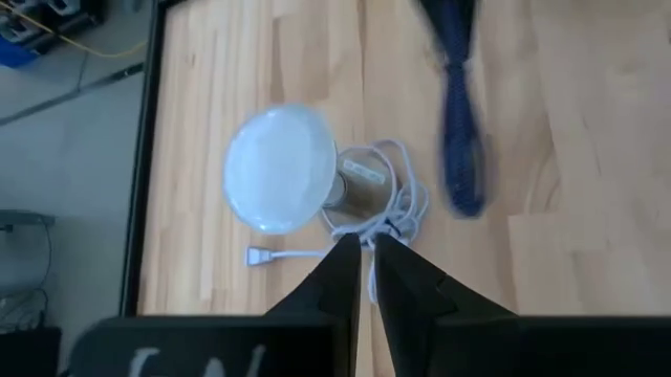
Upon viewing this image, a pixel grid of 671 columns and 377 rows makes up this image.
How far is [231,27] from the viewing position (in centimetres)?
54.2

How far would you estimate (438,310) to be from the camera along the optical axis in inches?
2.37

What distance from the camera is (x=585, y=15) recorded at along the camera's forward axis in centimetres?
31.6

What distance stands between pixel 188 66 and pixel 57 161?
2641mm

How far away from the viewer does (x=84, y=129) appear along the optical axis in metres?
2.398

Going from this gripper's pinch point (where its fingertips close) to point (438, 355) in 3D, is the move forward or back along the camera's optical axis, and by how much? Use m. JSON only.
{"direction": "back", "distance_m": 0.052}

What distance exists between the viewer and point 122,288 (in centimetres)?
52.4

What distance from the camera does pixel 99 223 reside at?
2.106 m

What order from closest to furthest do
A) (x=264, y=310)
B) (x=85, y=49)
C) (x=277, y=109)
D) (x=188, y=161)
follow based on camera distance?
(x=277, y=109) < (x=264, y=310) < (x=188, y=161) < (x=85, y=49)

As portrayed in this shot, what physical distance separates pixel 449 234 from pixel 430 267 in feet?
0.892

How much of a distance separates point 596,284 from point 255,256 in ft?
1.132

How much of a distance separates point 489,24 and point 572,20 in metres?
0.075

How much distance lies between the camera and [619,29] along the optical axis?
0.302 metres

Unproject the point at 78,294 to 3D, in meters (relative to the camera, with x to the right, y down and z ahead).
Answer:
(-1.602, 0.636, 2.066)

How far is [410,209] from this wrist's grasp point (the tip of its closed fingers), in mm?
218

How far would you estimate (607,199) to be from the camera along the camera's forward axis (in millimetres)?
284

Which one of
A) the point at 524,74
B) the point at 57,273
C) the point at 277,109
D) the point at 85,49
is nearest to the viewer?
the point at 277,109

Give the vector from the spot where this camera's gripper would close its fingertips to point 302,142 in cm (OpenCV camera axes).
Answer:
(-3.4, -5.2, 11.9)

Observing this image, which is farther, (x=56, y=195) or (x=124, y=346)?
(x=56, y=195)

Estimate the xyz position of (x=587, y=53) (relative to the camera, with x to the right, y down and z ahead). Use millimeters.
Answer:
(230, -127, 310)

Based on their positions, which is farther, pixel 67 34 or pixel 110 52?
pixel 67 34

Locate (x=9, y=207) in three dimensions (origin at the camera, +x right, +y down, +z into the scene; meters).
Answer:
(-2.600, 0.130, 2.661)

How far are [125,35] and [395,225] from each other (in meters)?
2.829

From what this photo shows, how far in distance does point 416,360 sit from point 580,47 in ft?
1.195

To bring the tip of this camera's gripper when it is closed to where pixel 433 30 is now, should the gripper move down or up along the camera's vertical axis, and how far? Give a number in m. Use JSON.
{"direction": "up", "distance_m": 0.112}

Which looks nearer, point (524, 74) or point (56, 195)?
point (524, 74)

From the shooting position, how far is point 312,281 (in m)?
0.072
